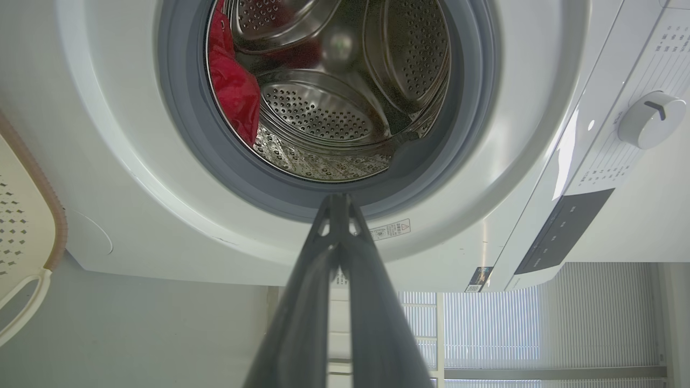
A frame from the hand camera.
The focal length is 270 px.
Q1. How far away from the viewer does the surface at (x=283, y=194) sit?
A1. 0.382 m

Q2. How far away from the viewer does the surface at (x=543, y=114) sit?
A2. 0.269 m

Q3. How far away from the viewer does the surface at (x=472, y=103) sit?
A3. 0.267 m

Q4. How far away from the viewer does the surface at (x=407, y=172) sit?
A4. 0.360 m

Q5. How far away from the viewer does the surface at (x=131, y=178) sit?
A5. 0.327 m

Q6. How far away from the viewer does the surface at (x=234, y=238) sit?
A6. 0.392 m

